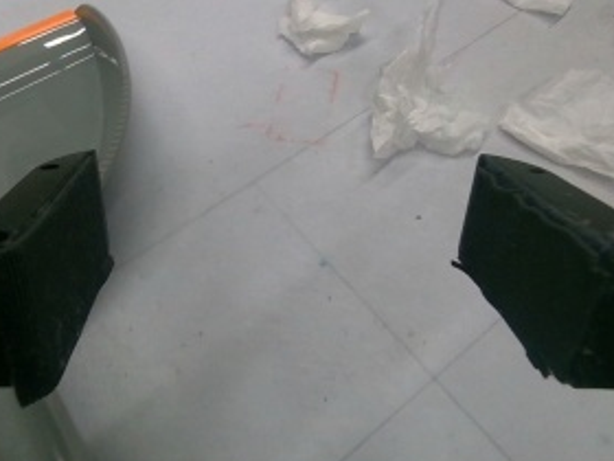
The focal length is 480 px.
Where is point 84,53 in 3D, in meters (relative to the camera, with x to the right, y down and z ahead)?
(-0.102, -0.081, 0.207)

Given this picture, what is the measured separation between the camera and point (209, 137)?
19.2cm

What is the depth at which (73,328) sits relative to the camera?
0.08 m

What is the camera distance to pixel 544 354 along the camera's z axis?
0.09 metres

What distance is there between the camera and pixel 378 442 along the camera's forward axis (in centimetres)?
14.0

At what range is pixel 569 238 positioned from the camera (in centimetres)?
8.0

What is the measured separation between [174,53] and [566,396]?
20.1cm

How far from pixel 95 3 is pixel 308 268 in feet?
0.59

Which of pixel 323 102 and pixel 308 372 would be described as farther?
pixel 323 102

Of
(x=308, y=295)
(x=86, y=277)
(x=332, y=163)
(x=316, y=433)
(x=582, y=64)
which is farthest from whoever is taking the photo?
(x=582, y=64)

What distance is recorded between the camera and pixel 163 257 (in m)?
0.16

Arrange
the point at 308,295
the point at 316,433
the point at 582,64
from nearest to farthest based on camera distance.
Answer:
the point at 316,433 → the point at 308,295 → the point at 582,64

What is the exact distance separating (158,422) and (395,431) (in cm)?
7.0

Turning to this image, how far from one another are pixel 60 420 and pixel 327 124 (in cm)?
14.4

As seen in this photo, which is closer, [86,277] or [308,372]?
[86,277]

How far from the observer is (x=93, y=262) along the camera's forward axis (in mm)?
92

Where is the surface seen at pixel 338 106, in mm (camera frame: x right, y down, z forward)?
(13, -52, 202)

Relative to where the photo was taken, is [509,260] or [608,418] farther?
[608,418]

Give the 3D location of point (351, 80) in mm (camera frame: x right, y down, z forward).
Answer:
(19, -66, 210)

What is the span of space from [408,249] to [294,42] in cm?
11.4

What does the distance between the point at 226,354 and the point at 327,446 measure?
40 mm

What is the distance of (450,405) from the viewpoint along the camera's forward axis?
0.15m

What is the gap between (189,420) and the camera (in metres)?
0.14
